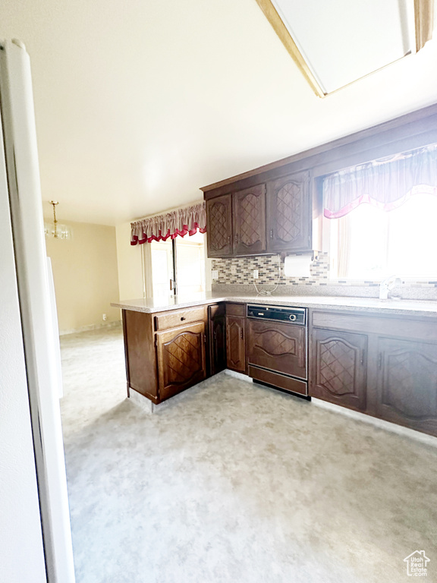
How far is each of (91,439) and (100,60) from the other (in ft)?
7.86

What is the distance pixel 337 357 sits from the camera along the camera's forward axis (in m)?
1.99

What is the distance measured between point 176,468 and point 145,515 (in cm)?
31

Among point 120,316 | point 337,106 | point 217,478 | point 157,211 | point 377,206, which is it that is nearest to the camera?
point 217,478

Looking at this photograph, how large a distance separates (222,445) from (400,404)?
50.7 inches

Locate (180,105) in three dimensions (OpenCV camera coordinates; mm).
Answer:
(-256, -1267, 1665)

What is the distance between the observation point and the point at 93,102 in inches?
63.8

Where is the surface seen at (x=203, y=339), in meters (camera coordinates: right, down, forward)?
(-0.15, 0.49, 2.46)

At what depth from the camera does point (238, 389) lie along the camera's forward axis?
251 centimetres

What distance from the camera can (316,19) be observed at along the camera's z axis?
1.06 meters

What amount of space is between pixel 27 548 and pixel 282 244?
253cm

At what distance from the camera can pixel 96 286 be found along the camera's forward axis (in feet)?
17.2

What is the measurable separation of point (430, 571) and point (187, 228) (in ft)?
12.5

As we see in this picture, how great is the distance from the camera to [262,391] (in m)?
2.46

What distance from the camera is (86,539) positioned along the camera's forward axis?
3.63ft

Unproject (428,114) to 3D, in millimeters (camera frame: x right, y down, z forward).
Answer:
(1495, -1262, 1737)

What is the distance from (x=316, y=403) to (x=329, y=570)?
51.1 inches

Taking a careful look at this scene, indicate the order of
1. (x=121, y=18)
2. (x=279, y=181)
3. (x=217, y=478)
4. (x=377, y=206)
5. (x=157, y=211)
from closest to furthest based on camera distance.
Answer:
1. (x=121, y=18)
2. (x=217, y=478)
3. (x=377, y=206)
4. (x=279, y=181)
5. (x=157, y=211)

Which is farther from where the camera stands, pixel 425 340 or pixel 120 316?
pixel 120 316

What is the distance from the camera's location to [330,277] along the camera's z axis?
8.45 feet

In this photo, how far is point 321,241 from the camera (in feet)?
8.18

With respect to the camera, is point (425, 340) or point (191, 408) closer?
point (425, 340)

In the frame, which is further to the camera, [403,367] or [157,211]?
[157,211]
